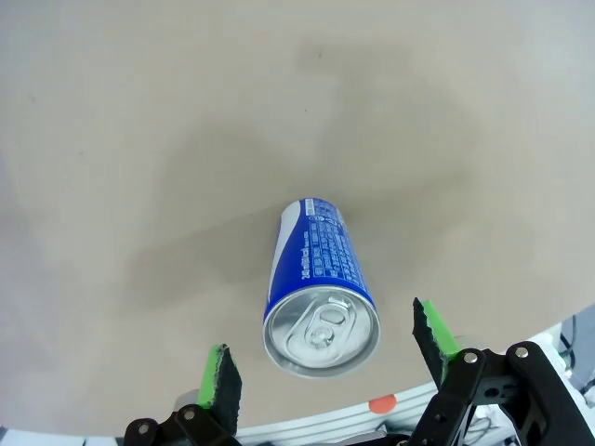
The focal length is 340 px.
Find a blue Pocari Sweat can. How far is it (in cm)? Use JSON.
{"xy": [321, 330], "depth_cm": 13.7}
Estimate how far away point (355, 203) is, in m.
0.255
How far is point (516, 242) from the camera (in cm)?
26.7
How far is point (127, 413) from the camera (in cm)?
36.1
